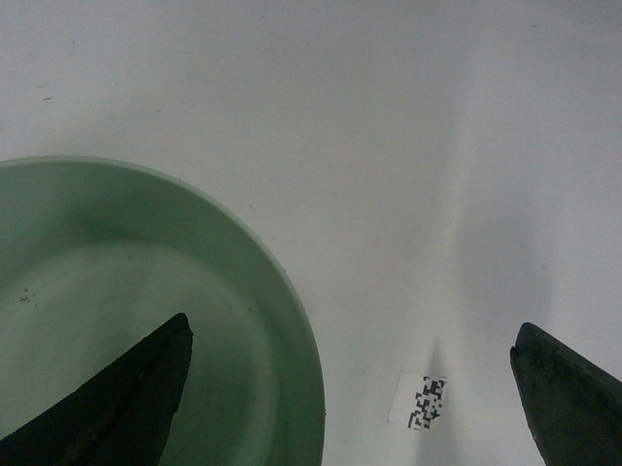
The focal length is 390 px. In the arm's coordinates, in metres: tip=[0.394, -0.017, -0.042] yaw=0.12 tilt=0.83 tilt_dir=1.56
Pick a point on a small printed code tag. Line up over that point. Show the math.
Small printed code tag: at (425, 401)
Where the gripper would land: (330, 336)
Offset right in the picture ~ 0.034 m
Offset up in the picture ~ -0.021 m
Picture right, in the arm's axes = (cos(yaw), sin(yaw)) = (cos(0.12), sin(0.12)) = (0.993, 0.120)
Picture up, in the arm's axes = (-sin(yaw), cos(yaw)) = (-0.120, 0.993)
Move = offset right * picture right + offset up * picture up = 0.034 * (0.993, 0.120) + (-0.021) * (-0.120, 0.993) = (0.036, -0.017) m
New position = tip + move = (0.394, -0.017) + (0.036, -0.017) = (0.430, -0.034) m
Distance to move = sqrt(0.036**2 + (-0.017)**2) = 0.040 m
Lined up before the move (within 0.02 m)? 0.040 >= 0.02, so no
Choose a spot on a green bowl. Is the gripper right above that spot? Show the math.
Green bowl: at (106, 311)
Where the gripper would land: (330, 336)
Offset right in the picture ~ -0.075 m
Offset up in the picture ~ 0.005 m
Picture right, in the arm's axes = (cos(yaw), sin(yaw)) = (cos(0.12), sin(0.12)) = (0.993, 0.120)
Picture up, in the arm's axes = (-sin(yaw), cos(yaw)) = (-0.120, 0.993)
Move = offset right * picture right + offset up * picture up = -0.075 * (0.993, 0.120) + 0.005 * (-0.120, 0.993) = (-0.075, -0.004) m
New position = tip + move = (0.394, -0.017) + (-0.075, -0.004) = (0.319, -0.021) m
Distance to move = sqrt((-0.075)**2 + (-0.004)**2) = 0.075 m
Lined up (within 0.02 m)? 0.075 >= 0.02, so no
